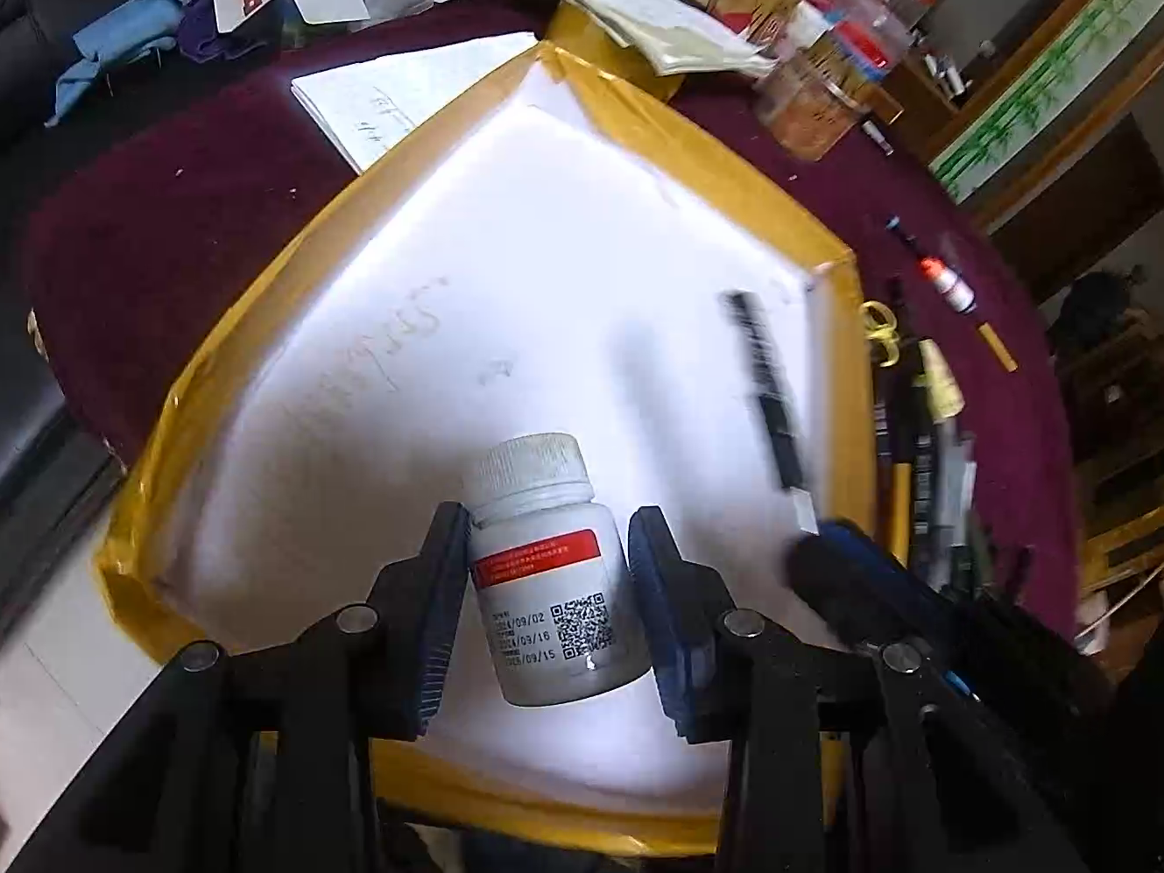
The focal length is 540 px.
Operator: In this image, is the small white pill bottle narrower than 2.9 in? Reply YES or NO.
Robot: YES
